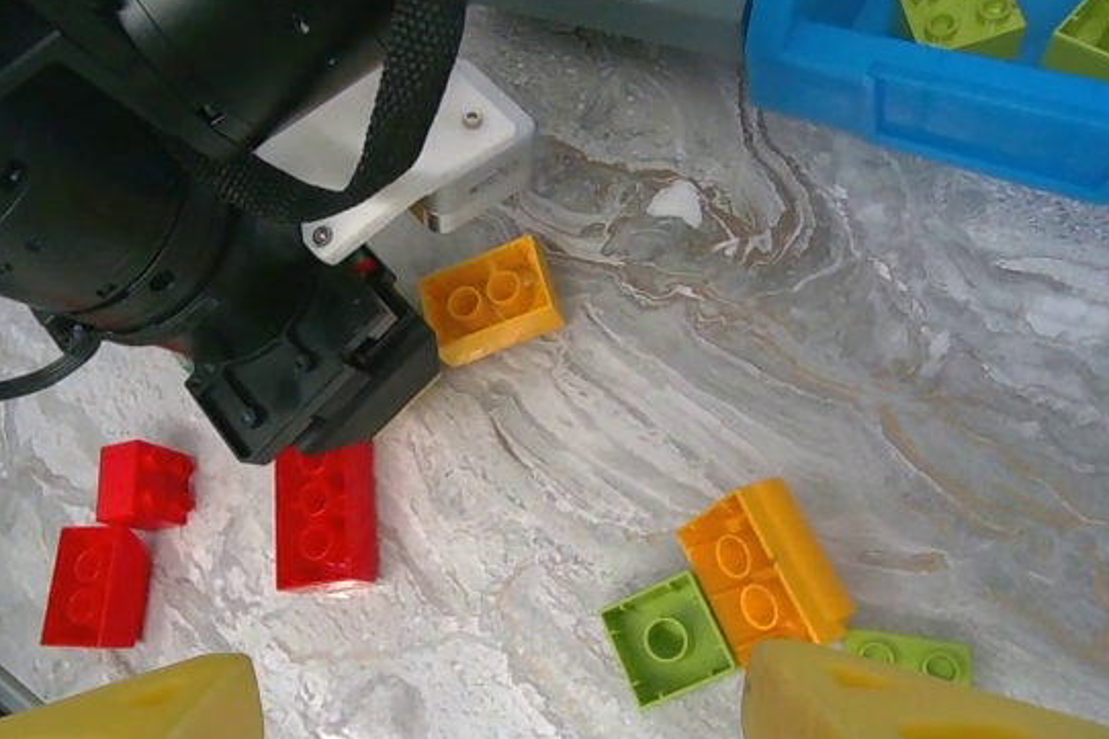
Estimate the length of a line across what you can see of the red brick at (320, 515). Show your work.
Physical span ≈ 3.8 cm
Edge pixels: (275, 515), (377, 515)
Span in pixels = 377 - 275 = 102 px
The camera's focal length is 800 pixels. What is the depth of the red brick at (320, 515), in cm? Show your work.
Distance = focal length × physical span / span in pixels = 800 × 3.8 / 102 = 29.8 cm
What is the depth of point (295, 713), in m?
0.297
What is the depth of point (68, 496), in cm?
36.7
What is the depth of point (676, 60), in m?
0.324
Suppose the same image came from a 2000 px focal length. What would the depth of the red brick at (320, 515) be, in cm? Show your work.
Distance = focal length × physical span / span in pixels = 2000 × 3.8 / 102 = 74.5 cm
